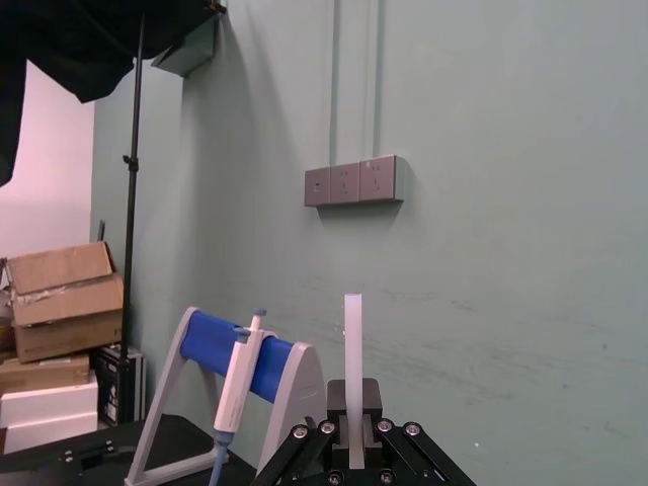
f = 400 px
Operator: What depth would a depth sensor at the camera report for the spot at (x=46, y=220) (centimetres)? Round it. Say it as you would aloud.
Robot: two hundred twenty-six centimetres
Operator: Quick one: depth of the spot at (x=392, y=149) (centimetres)? Round it. Say it as you would aloud.
Robot: eighty-two centimetres
Operator: Camera-to-spot at (x=185, y=164) range (centimetres)? Round it. Say it as you would aloud.
Robot: one hundred fifty centimetres
Operator: For this image, determine the depth of the spot at (x=586, y=70). In centimetres, please. Round it. Say it as you would aloud.
Robot: fifty-eight centimetres
Operator: How far is the spot at (x=559, y=457) from the spot at (x=586, y=70) (centimetres)? Round it. Say it as you would aloud.
Robot: fifty-seven centimetres
